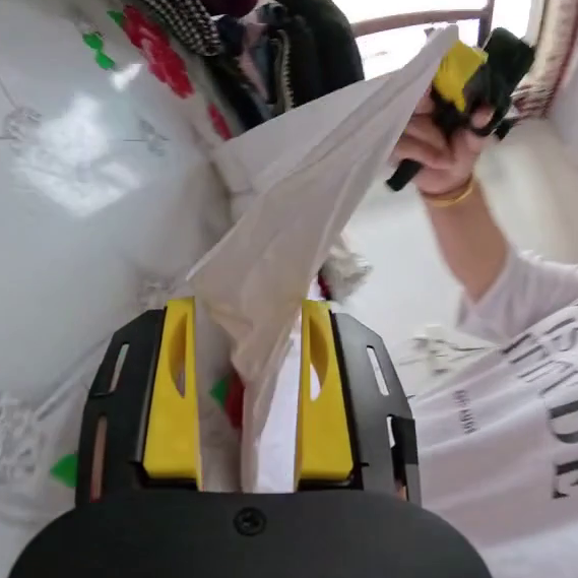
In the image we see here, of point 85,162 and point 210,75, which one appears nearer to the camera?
point 85,162

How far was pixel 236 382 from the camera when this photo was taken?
23.7cm

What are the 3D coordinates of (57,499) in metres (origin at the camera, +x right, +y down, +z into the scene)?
(-0.085, 0.080, 0.066)

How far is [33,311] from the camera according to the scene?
0.085 metres

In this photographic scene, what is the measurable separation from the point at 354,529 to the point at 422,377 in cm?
215.2

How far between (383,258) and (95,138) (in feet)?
7.217

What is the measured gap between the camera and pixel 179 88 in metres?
0.281

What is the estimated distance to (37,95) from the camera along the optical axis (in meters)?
0.094

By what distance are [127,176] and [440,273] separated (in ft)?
7.245

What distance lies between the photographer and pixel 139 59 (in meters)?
0.205

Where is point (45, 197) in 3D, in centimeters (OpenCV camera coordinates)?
(-11.3, -4.5, 10.0)

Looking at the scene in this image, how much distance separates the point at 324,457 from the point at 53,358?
0.359 feet

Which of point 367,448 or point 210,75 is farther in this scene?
point 210,75

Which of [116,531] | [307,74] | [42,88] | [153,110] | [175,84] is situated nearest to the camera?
[116,531]

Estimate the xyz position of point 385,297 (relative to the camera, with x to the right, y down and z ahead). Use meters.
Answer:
(0.730, 0.056, 2.110)

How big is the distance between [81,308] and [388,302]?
7.084 ft

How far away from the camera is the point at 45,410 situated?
78 mm

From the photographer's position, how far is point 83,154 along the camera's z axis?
0.420 feet

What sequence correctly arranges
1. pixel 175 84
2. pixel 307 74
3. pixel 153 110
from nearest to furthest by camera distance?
1. pixel 153 110
2. pixel 175 84
3. pixel 307 74

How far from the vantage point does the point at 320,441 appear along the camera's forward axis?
2.64 inches

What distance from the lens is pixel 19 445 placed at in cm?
6.2

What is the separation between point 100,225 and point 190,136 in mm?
197
